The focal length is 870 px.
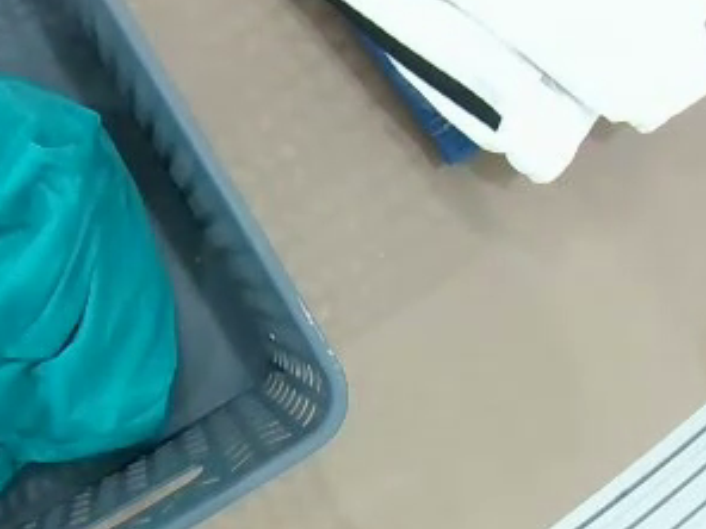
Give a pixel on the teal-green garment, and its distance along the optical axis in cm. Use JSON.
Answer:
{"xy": [3, 284], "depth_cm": 35.6}

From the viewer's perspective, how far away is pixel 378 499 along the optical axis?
47.4cm

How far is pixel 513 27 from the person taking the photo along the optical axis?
0.420 meters

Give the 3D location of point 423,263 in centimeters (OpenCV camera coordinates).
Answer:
(3.9, -0.1, 47.8)

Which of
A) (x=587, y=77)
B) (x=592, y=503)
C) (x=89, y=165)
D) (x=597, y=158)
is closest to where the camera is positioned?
(x=89, y=165)

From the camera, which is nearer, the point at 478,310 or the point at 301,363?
the point at 301,363

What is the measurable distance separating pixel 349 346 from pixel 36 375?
0.169m

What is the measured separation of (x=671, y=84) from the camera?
440 mm

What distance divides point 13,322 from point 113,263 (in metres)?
0.054

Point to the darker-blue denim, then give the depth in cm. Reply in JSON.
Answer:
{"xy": [432, 115], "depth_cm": 45.0}

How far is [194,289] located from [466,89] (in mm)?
174

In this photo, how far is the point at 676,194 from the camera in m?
0.517

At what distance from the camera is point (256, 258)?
0.340m

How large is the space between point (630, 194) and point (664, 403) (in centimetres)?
13.1

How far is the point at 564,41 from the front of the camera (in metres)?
0.423

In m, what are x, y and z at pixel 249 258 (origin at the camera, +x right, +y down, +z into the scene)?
(-0.043, -0.003, 0.356)

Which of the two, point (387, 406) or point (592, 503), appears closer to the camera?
point (387, 406)

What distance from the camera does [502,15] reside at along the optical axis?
418mm

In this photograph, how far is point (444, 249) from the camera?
1.578 ft
